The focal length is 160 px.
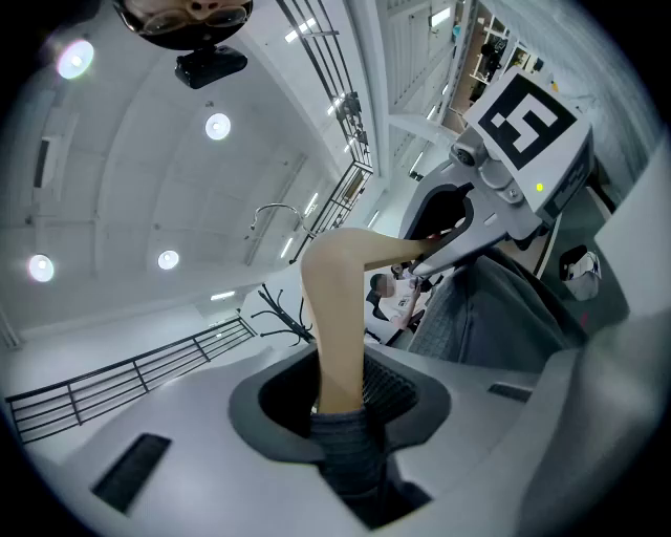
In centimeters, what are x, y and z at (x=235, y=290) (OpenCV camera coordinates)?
(-345.6, 74.4, 490.4)

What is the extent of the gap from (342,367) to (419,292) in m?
1.696

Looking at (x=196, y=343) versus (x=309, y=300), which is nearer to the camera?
(x=309, y=300)

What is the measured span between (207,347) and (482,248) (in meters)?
4.728

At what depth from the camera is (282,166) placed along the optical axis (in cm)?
459.5

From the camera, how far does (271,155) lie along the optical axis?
4015 mm

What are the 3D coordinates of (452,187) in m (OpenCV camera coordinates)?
(0.109, -0.076, 0.118)

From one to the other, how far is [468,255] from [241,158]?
514.5 centimetres

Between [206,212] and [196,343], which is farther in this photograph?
[206,212]

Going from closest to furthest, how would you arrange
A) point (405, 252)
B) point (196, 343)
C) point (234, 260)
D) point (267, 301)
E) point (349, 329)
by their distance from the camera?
point (349, 329) → point (405, 252) → point (267, 301) → point (196, 343) → point (234, 260)

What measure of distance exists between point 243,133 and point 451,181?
4.956 m

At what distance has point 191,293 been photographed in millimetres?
3515

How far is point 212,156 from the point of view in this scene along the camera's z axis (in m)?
2.753

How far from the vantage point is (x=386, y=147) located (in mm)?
3018

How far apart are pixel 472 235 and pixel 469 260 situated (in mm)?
24

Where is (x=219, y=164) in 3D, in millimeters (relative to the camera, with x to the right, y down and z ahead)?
(-2930, -2644, 3035)

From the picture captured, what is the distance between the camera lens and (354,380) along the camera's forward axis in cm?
8.1

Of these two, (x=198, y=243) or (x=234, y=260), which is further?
(x=234, y=260)

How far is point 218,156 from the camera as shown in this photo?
9.459 ft

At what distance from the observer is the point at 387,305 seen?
163.8cm

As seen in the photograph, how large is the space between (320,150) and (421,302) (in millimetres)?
5779

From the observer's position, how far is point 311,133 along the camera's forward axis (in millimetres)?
4146

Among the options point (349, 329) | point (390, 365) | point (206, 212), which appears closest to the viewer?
point (390, 365)
